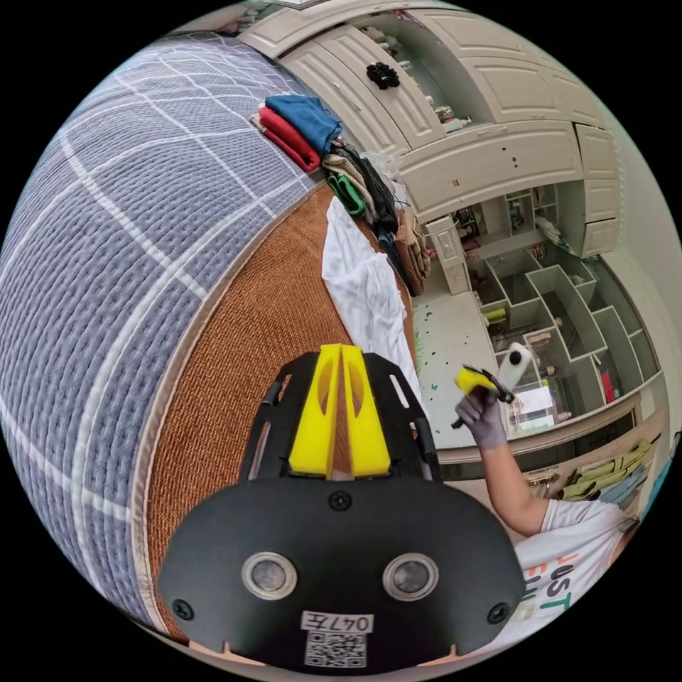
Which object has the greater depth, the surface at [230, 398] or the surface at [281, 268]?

I'd go with the surface at [281, 268].

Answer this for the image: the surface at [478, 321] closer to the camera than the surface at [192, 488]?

no

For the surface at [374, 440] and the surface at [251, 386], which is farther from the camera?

It's the surface at [251, 386].

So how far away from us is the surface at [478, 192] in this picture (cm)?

Roughly 112.9 cm.

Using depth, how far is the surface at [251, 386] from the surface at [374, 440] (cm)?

20.1 cm or so.

